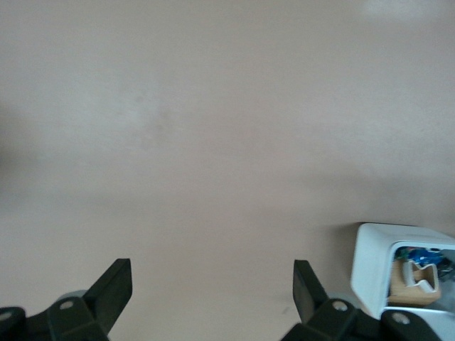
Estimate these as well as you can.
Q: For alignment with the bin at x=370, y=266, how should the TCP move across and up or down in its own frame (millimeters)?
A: 247 millimeters to the right; 120 millimeters down
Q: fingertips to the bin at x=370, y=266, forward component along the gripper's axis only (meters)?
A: around 0.287 meters
